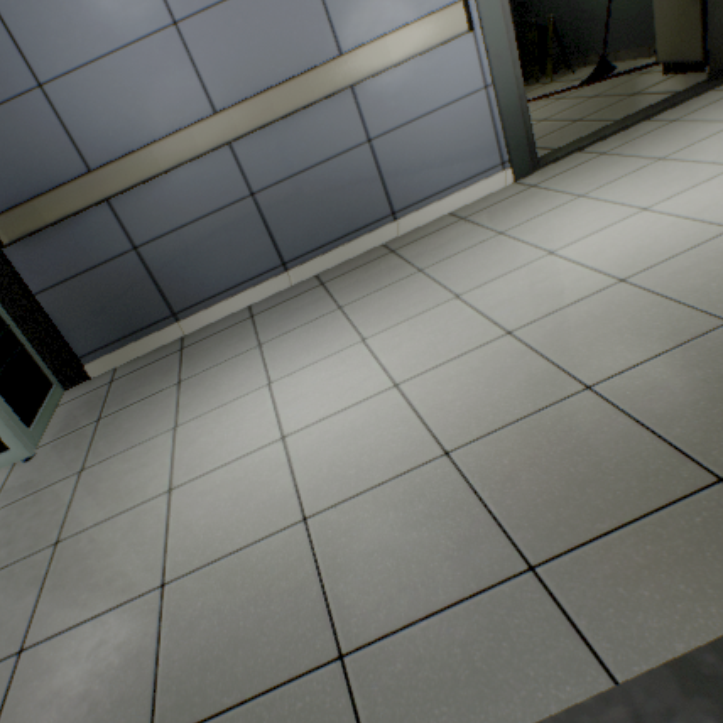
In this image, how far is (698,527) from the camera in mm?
1267

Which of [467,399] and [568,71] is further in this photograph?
[568,71]

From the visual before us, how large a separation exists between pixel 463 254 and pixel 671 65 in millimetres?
3103

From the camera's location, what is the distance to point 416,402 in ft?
6.69

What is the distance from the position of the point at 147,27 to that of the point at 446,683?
3354 millimetres

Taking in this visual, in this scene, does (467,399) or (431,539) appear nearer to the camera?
(431,539)

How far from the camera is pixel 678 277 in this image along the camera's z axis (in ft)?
7.07

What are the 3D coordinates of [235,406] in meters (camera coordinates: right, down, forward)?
(-0.60, 0.21, 2.51)

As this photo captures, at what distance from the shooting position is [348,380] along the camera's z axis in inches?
92.5

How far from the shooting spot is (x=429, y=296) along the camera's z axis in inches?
109

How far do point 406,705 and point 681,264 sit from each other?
1.93 m

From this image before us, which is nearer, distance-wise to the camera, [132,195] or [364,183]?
[132,195]

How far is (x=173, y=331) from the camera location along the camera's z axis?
141 inches

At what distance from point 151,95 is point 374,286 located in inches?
65.9

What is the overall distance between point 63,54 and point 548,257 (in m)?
2.76

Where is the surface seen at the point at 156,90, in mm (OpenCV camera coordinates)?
(-1180, -1540, 3046)

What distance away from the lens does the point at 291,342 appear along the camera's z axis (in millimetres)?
2907

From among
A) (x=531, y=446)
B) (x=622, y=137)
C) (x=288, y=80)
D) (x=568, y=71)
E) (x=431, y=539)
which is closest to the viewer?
(x=431, y=539)

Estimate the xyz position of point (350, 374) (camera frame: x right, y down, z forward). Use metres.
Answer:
(-0.06, 0.06, 2.39)

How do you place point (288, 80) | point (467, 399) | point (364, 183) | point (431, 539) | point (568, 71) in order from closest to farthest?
point (431, 539)
point (467, 399)
point (288, 80)
point (364, 183)
point (568, 71)

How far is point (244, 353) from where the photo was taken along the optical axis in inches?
118

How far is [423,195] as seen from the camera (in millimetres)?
3720

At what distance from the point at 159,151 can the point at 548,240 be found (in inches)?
87.7
